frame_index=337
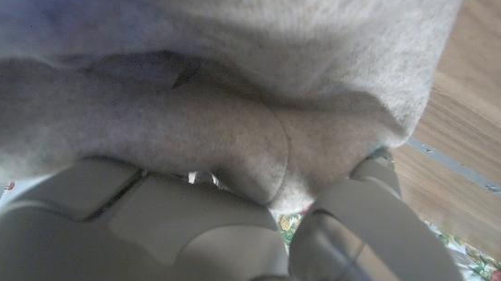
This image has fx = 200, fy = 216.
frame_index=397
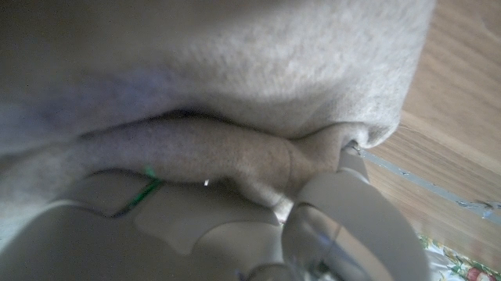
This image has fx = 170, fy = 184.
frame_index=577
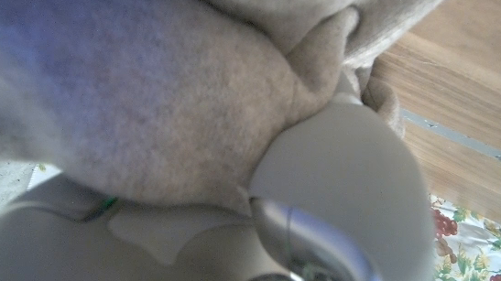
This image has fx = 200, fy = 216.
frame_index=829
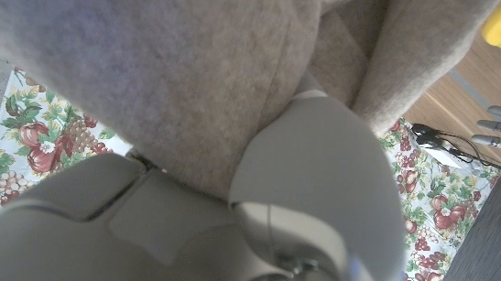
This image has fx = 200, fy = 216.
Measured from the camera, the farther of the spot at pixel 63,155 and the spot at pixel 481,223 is the spot at pixel 481,223.
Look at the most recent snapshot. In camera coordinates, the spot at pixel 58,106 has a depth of 538mm.
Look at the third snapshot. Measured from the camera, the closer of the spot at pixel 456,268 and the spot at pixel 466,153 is the spot at pixel 466,153.
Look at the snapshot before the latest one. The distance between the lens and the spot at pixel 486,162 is 172mm.
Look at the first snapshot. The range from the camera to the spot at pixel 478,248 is 501mm.
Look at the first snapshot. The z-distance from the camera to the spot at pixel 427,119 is 179mm.
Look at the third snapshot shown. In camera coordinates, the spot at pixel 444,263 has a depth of 473mm.
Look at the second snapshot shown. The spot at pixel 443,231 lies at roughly 310mm from the camera.
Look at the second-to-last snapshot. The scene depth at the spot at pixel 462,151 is 171mm.
